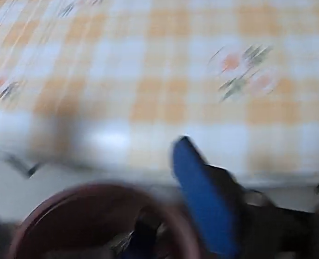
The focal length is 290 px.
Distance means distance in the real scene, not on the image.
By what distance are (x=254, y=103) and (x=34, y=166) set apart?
2.368ft

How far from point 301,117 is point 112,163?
0.573ft

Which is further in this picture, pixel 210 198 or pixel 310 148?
pixel 310 148

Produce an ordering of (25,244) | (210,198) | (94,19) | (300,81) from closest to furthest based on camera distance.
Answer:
(210,198)
(300,81)
(94,19)
(25,244)

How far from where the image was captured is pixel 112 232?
1.856 feet

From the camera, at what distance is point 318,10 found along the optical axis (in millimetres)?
287

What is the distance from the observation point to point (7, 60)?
322 mm

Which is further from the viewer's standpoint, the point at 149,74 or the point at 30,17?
the point at 30,17

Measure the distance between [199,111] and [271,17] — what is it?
14.7cm

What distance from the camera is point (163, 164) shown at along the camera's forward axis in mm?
248

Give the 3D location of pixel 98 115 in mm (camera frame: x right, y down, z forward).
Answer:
(-57, -13, 264)

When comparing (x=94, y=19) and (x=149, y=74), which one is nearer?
(x=149, y=74)

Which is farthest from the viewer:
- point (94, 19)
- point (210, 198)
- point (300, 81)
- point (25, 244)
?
point (25, 244)

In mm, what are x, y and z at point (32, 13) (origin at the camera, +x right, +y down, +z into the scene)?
(-184, -172, 366)

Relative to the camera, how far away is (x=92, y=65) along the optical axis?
11.72 inches

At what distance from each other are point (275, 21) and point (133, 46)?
0.167 meters

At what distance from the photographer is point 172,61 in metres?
0.283

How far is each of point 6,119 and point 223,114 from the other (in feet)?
0.735

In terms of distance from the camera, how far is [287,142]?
0.753 ft

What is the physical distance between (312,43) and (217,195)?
253 mm

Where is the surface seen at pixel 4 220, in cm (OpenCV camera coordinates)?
(-42.1, 28.6, 71.6)

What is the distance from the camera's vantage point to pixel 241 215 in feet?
0.267

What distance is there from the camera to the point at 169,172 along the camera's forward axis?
9.80 inches
